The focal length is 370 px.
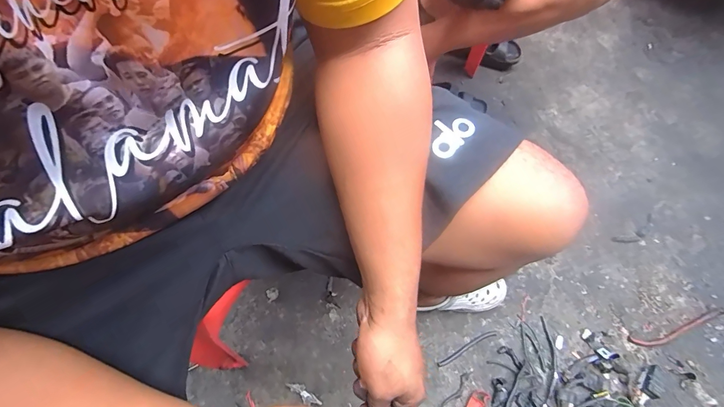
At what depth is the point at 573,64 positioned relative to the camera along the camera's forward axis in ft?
4.009

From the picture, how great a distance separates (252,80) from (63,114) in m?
0.110

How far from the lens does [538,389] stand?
0.788m

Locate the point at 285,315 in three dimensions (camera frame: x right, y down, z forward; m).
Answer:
(-0.168, 0.242, 0.802)

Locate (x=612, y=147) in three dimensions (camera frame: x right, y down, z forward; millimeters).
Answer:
(698, -159, 1094)

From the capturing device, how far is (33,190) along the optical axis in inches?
7.70

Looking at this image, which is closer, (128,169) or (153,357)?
(128,169)

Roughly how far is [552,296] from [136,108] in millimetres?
921

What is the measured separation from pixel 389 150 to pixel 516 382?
706mm

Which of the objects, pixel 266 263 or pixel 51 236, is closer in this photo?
pixel 51 236

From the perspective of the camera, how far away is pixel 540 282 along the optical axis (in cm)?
89.5

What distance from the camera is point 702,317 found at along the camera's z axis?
0.901 meters

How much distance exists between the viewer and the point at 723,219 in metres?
1.015

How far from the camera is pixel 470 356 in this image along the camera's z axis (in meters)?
0.817

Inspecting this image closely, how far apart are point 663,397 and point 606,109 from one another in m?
0.756

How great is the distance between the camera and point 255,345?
770 mm

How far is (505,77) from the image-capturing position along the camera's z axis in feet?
3.801

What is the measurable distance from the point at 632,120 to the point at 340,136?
119.6 cm

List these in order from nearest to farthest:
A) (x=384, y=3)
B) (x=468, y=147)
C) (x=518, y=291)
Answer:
1. (x=384, y=3)
2. (x=468, y=147)
3. (x=518, y=291)

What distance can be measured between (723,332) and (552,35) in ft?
3.030

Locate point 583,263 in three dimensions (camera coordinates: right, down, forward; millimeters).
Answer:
(529, 142, 940)

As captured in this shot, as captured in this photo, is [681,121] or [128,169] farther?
[681,121]

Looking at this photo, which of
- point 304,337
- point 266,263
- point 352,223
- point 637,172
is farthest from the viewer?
point 637,172
